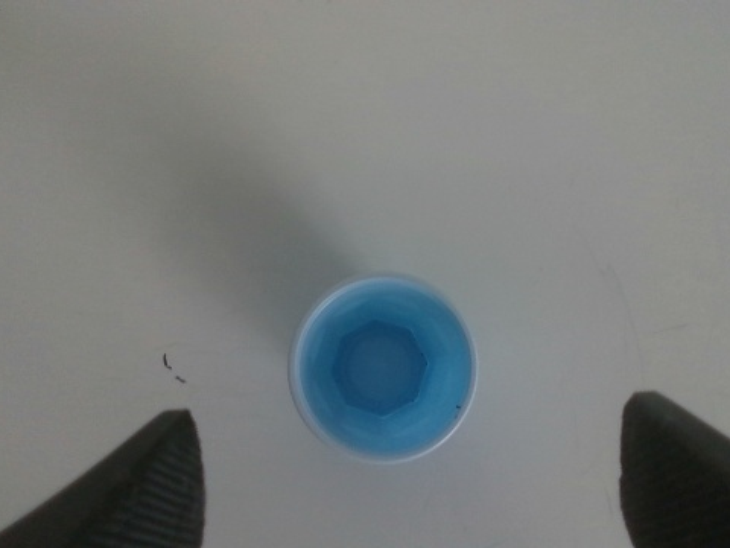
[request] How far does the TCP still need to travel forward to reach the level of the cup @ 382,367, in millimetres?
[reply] Approx. 200 millimetres.
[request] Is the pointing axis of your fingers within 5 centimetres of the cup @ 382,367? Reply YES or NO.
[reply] NO.
